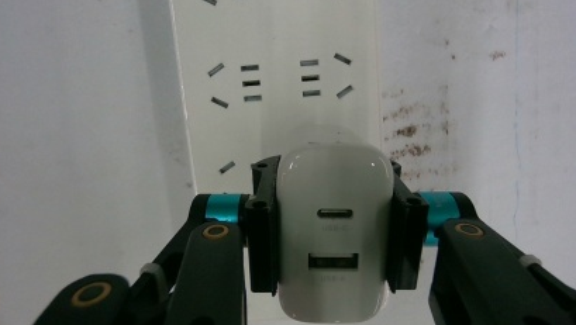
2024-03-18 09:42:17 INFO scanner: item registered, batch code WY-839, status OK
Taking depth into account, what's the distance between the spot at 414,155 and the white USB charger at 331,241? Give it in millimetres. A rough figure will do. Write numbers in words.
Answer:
one hundred one millimetres
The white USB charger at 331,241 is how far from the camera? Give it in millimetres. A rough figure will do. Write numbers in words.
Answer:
eighty-four millimetres
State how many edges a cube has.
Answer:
A cube has 12 edges.
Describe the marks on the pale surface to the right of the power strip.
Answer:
Brownish speckled stains
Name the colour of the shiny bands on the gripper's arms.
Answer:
The bands are teal blue.
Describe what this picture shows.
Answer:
A black robotic gripper holds a white USB charger in front of a white power strip on a pale, stained surface.
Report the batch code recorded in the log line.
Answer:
The batch code is WY-839.
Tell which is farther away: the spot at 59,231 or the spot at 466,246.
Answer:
the spot at 59,231
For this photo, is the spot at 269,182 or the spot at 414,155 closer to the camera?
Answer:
the spot at 269,182
